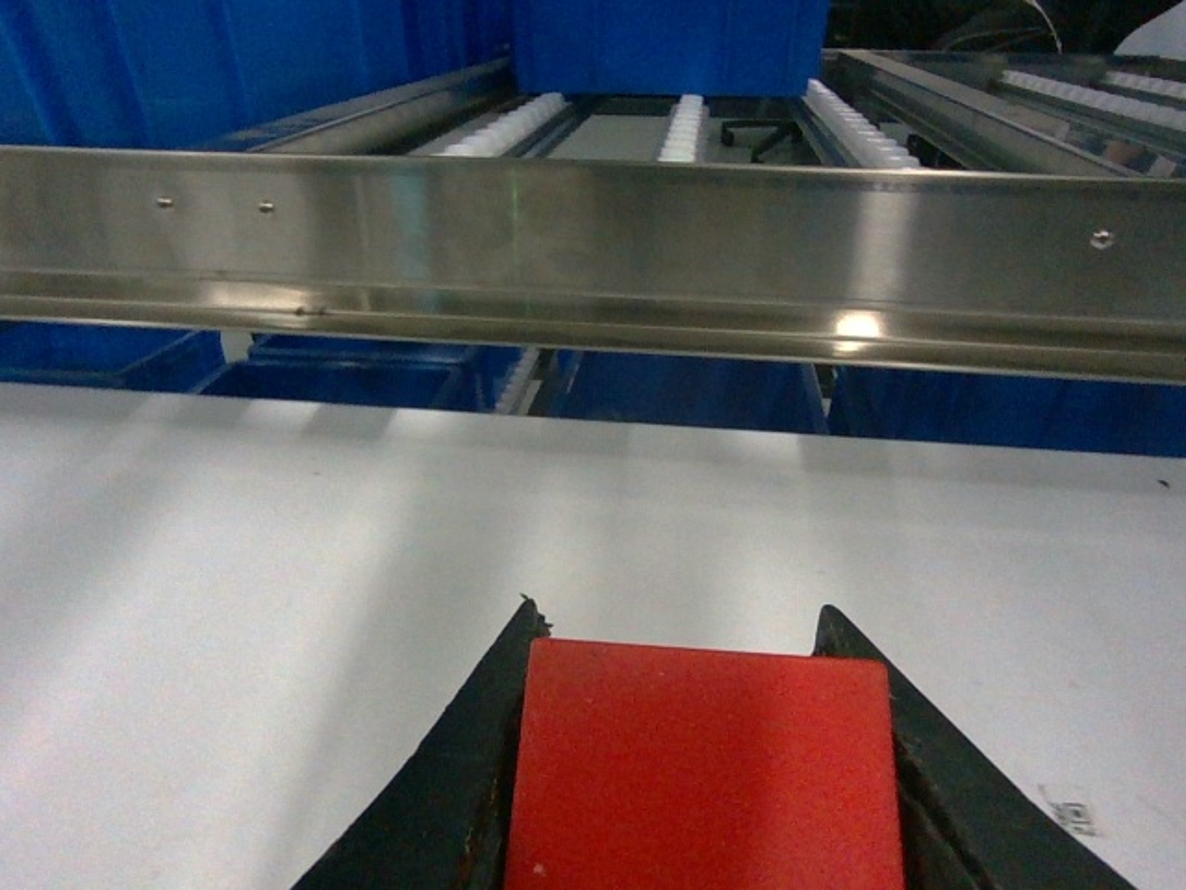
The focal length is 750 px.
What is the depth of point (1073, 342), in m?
0.379
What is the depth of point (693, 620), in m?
0.378
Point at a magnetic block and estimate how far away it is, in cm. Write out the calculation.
Pixel: (681, 768)
Edges: (519, 764), (892, 764)
Span in the image = 892 - 519 = 373 px
Actual span ≈ 3.6 cm
Depth = focal length · actual span / span in the image = 750 · 3.6 / 373 = 7.2 cm
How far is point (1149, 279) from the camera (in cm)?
35.5
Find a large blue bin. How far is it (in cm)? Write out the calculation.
Pixel: (579, 32)
Edges: (514, 48), (820, 48)
Span in the image = 820 - 514 = 306 px
Actual span ≈ 31.8 cm
Depth = focal length · actual span / span in the image = 750 · 31.8 / 306 = 77.9 cm
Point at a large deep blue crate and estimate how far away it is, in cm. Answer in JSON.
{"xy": [929, 408], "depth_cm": 77.6}
